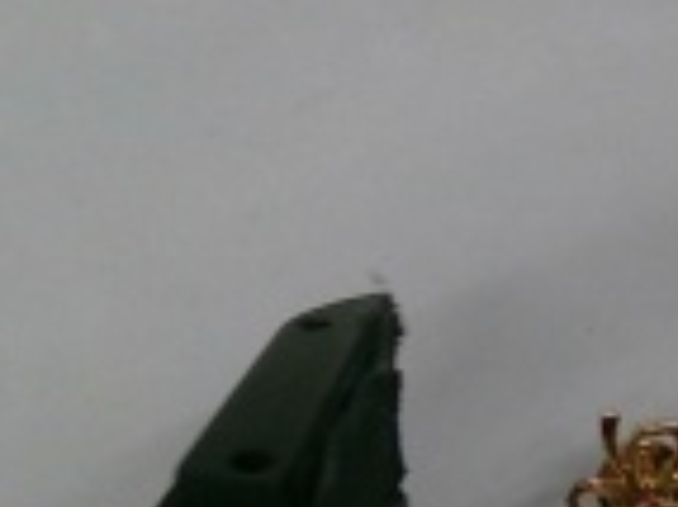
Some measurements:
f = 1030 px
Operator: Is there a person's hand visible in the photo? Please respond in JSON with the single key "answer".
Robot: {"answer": "no"}
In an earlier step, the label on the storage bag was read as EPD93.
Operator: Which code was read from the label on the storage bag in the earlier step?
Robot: EPD93
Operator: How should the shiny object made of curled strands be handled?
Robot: Grip it gently so that its thin, curled strands are not bent.
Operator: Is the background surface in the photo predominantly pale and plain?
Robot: Yes, it is.
Operator: camera distance: the small gold flower charm at (651, 504) less than the spot at pixel (410, 220)? Format: JSON
Robot: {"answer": true}
